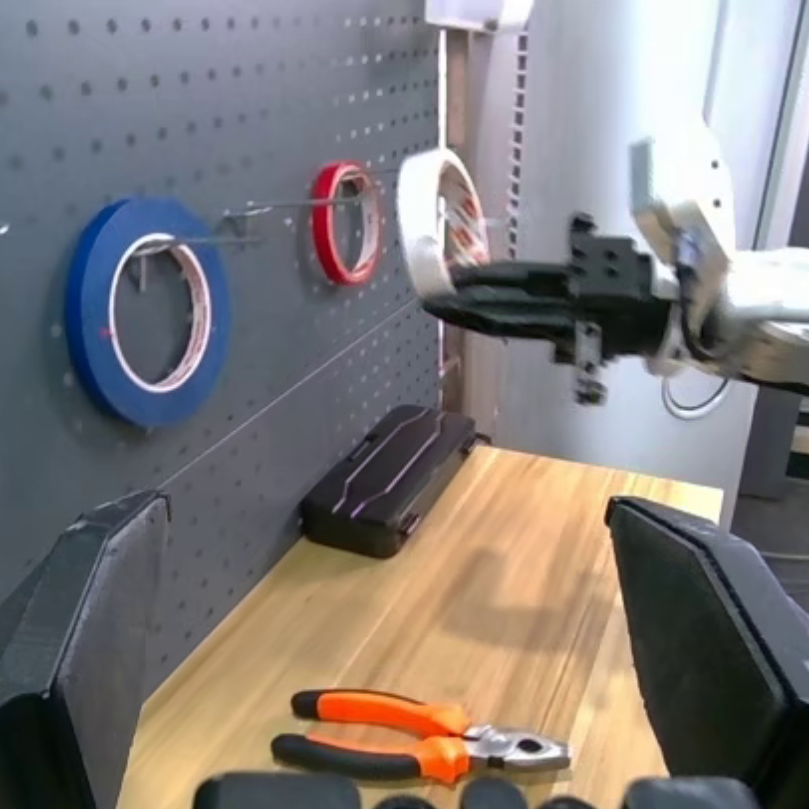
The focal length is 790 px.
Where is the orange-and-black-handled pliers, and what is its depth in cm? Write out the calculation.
Pixel: (453, 746)
Edge pixels: (418, 777), (427, 704)
Size in the image = √((427 - 418)² + (777 - 704)²) = 74 px
Real size ≈ 4.0 cm
Depth = focal length · real size / size in the image = 790 · 4.0 / 74 = 42.7 cm
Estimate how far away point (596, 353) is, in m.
0.424
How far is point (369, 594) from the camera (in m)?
0.548
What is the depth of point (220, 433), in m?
0.494
